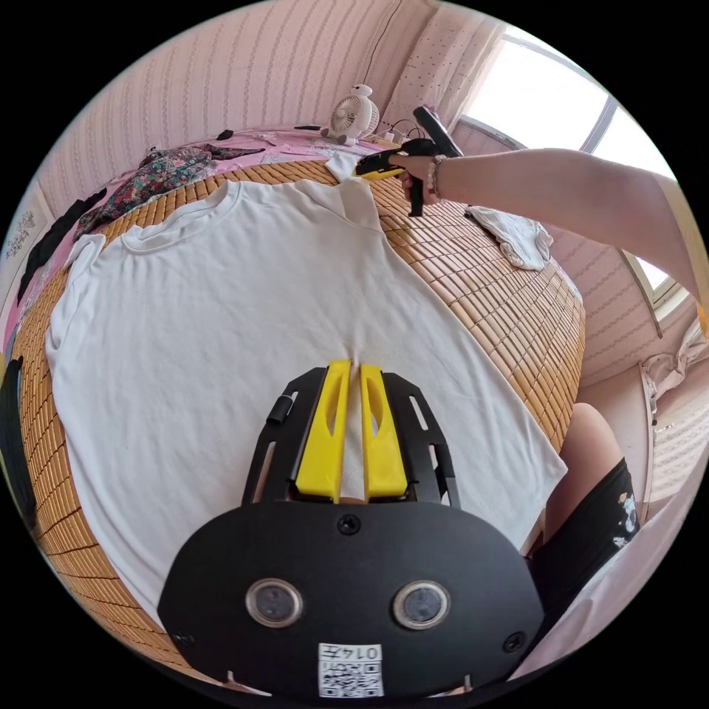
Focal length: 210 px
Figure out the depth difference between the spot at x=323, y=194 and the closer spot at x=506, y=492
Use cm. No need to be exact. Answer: Around 15cm.
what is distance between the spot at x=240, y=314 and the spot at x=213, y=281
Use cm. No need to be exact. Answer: Around 7cm.
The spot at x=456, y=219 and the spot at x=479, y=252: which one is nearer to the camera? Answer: The spot at x=479, y=252.
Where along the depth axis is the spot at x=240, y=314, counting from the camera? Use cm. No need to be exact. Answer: Around 19cm.
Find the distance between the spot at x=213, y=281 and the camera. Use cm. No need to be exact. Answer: Around 21cm.
